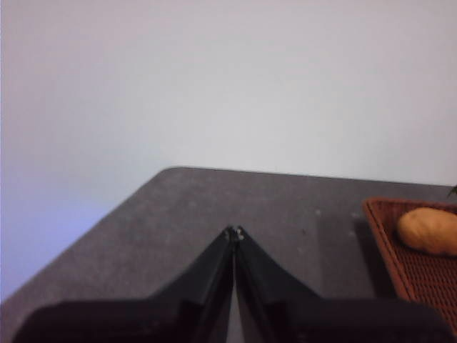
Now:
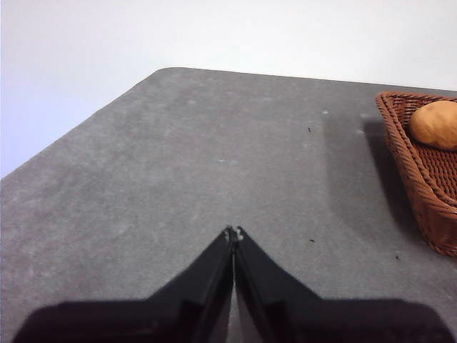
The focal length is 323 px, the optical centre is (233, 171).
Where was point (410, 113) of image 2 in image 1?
[397, 218]
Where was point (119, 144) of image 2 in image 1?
[122, 254]
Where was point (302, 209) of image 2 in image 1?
hidden
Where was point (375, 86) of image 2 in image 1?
[364, 183]
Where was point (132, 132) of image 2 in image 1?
[135, 240]
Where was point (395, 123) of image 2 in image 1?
[381, 233]
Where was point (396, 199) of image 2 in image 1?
hidden
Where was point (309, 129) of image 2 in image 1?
[303, 231]
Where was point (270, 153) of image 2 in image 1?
hidden
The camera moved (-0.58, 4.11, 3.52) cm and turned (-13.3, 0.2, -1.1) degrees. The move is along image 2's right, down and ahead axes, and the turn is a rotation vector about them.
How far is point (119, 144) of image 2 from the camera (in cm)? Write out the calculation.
Match in image 1: (122, 254)
Lens distortion: small
With the camera's turn undone = (122, 254) rotated by (13.3, -0.2, 1.1) degrees = (123, 175)
Parallax in y = 175 − 144 = 31 px
Pixels from centre = 175 − 171 = 4 px
Depth = (focal length × move down − pixels from centre × move ahead) / parallax = (323 × 4.11 − 4 × 3.52) / 31 = (1327.53 − 14.08) / 31 = 1313.45 / 31 = 42.4 cm
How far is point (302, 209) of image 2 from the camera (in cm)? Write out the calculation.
Match in image 1: hidden, so can't triangulate
Depth ≈ 33.7 cm
